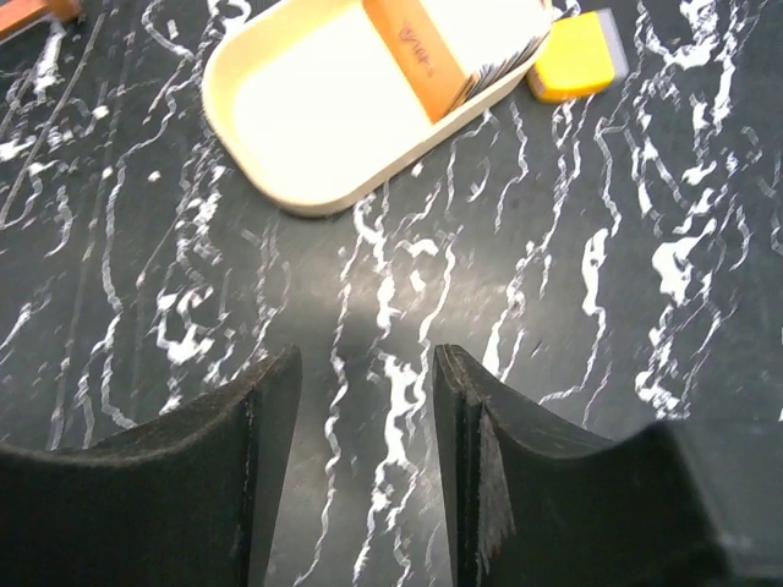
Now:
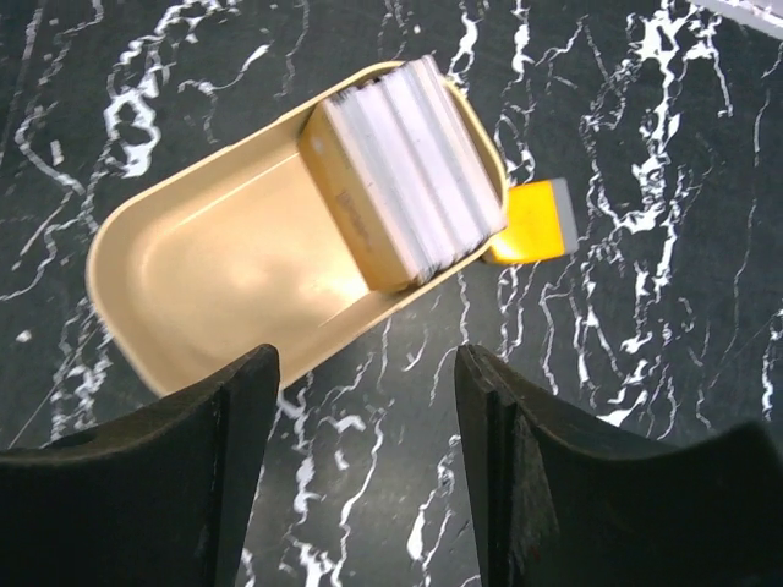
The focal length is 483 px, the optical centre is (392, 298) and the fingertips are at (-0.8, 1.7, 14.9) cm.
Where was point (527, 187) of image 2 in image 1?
[573, 19]
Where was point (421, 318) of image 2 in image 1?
[482, 153]
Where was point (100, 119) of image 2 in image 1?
[204, 2]
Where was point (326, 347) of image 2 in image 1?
[396, 168]
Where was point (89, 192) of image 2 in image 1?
[198, 58]
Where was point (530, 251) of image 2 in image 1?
[580, 79]
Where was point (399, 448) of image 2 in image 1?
[470, 271]
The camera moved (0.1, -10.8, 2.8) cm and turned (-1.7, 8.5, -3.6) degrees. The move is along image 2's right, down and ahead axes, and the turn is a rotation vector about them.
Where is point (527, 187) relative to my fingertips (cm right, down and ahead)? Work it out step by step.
Same point in image 1: (573, 19)
Lens distortion: small
Without the rotation = (573, 19) rotated by (1.7, -8.5, 3.6) degrees = (514, 22)
Disparity in y = 22 - 187 = -165 px
Pixels from centre = 22 - 298 = -276 px
Depth = (focal length * move down - pixels from centre * move ahead) / disparity = (483 * (-10.8) - (-276) * 2.8) / (-165) = (-5216.4 - (-772.8)) / (-165) = -4443.6 / (-165) = 26.9 cm
Right of the camera = (x - centre x) * depth / focal length = (527 - 392) * 26.9 / 483 = 7.5 cm
Down from the camera = (y - centre y) * depth / focal length = (187 - 298) * 26.9 / 483 = -6.2 cm
From the fingertips = (right, down, depth) - fingertips = (7.5, -6.2, 26.9) - (-0.8, 1.7, 14.9) = (8.3, -7.9, 12.0) cm
Between the fingers? no
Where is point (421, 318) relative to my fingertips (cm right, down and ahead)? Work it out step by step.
Same point in image 1: (482, 153)
Lens distortion: small
Without the rotation = (482, 153) rotated by (1.7, -8.5, 3.6) degrees = (419, 144)
Disparity in y = 144 - 318 = -174 px
Pixels from centre = 144 - 298 = -154 px
Depth = (focal length * move down - pixels from centre * move ahead) / disparity = (483 * (-10.8) - (-154) * 2.8) / (-174) = (-5216.4 - (-431.2)) / (-174) = -4785.2 / (-174) = 27.5 cm
Right of the camera = (x - centre x) * depth / focal length = (421 - 392) * 27.5 / 483 = 1.7 cm
Down from the camera = (y - centre y) * depth / focal length = (318 - 298) * 27.5 / 483 = 1.1 cm
From the fingertips = (right, down, depth) - fingertips = (1.7, 1.1, 27.5) - (-0.8, 1.7, 14.9) = (2.5, -0.6, 12.6) cm
Between the fingers? no
